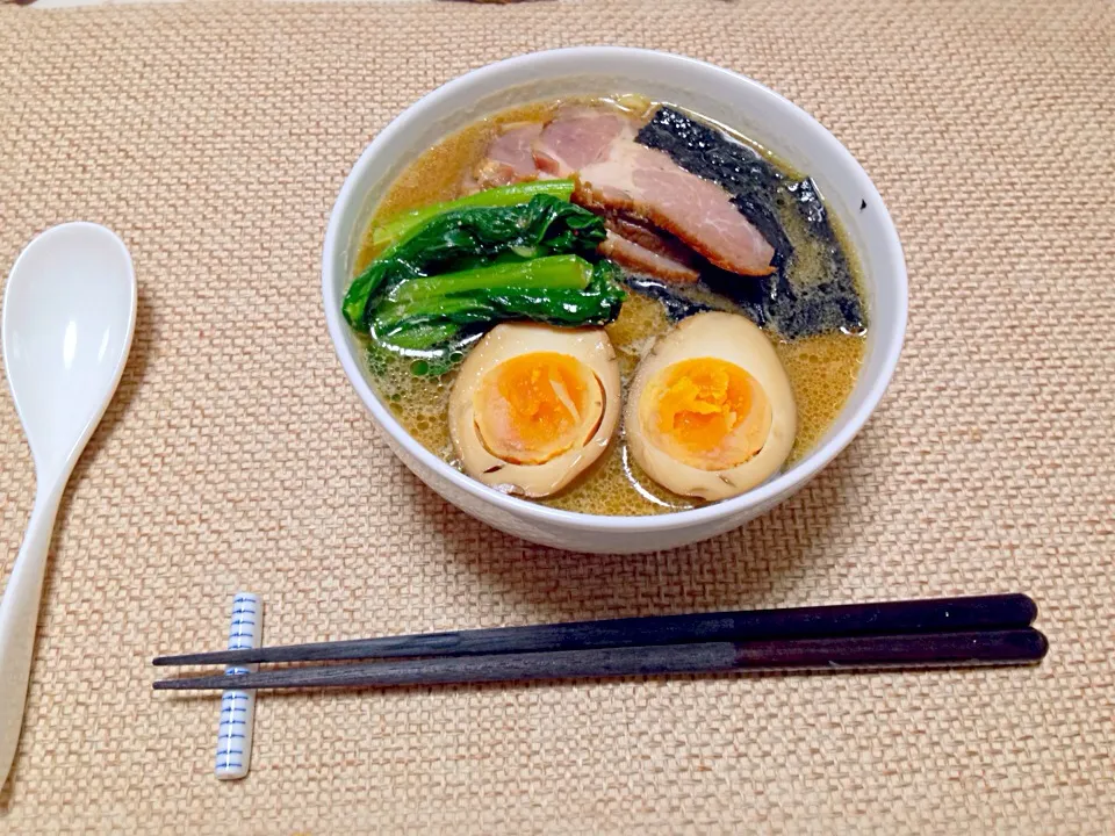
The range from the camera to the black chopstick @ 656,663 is 307 millimeters.
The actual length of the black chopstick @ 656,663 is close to 242 millimeters.
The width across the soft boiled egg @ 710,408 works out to 45 millimeters.
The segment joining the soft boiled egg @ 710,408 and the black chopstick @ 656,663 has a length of 71 millimeters.
